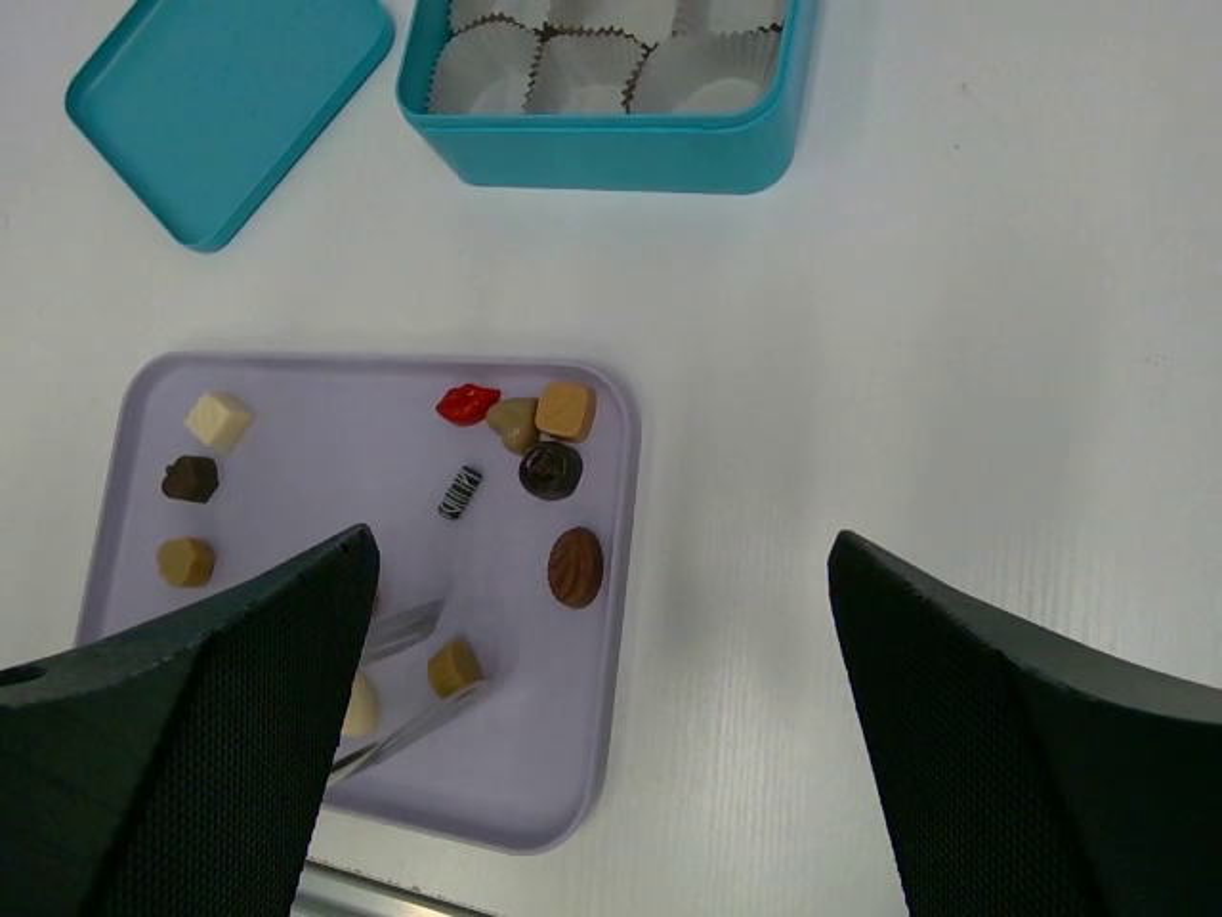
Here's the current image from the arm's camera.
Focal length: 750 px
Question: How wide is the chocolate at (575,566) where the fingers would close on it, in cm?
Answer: I'd estimate 2.4 centimeters.

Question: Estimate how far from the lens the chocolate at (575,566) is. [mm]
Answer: Around 332 millimeters.

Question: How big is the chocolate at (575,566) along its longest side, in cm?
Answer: Roughly 3.5 centimeters at its longest.

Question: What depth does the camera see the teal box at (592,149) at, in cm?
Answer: It's 33.7 centimeters away.

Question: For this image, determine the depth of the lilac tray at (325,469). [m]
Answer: Close to 0.392 meters.

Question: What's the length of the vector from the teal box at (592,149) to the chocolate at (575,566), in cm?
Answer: Looks like 18.7 centimeters.

